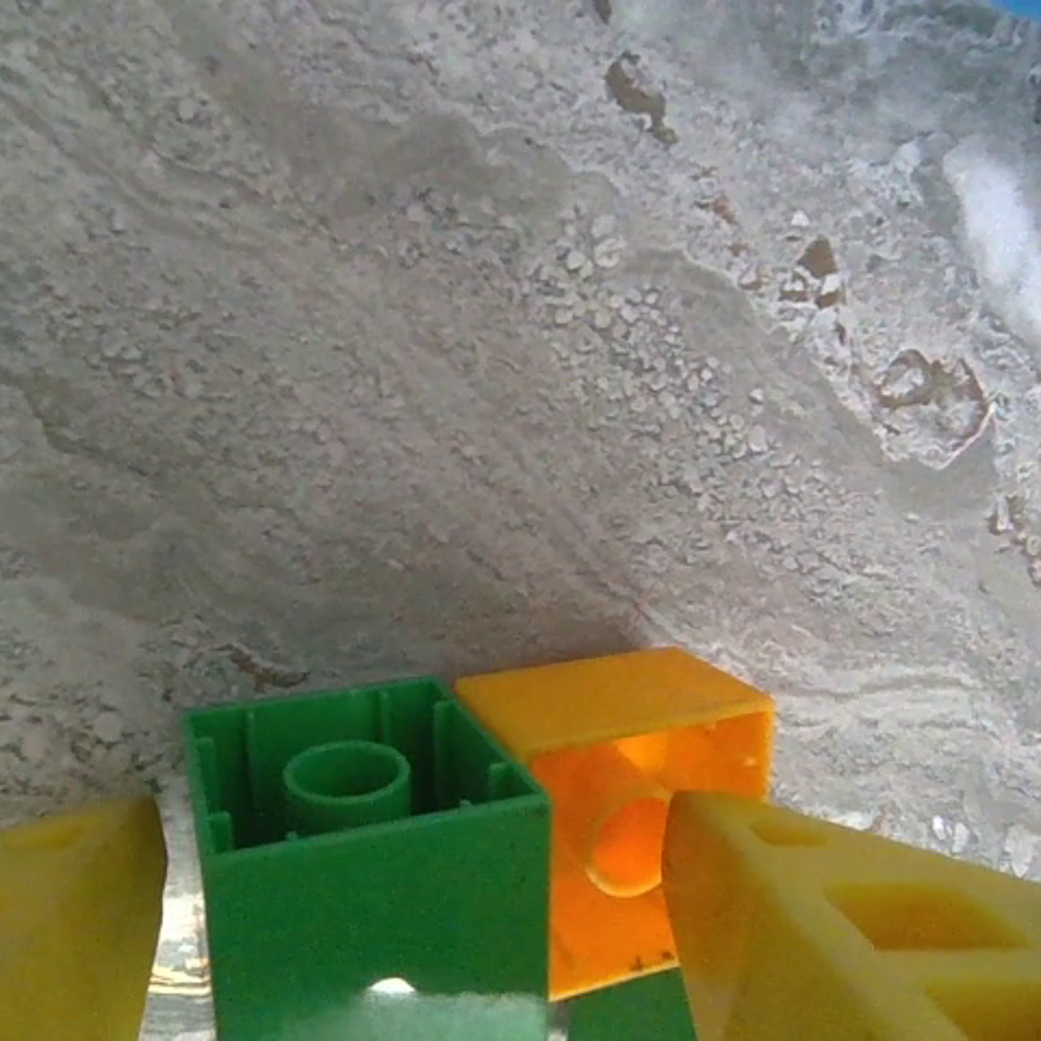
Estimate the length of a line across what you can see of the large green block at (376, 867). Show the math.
Real size ≈ 3.2 cm
Edge pixels: (205, 882), (546, 853)
Size in pixels = √((546 - 205)² + (882 - 853)²) = 342 px
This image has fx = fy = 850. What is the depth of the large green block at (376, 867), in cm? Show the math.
Distance = focal length × real size / size in pixels = 850 × 3.2 / 342 = 8.0 cm
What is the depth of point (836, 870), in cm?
7.0
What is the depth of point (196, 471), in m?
0.09
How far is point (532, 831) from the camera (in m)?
0.08
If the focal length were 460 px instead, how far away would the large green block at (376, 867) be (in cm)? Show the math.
Distance = focal length × real size / size in pixels = 460 × 3.2 / 342 = 4.3 cm
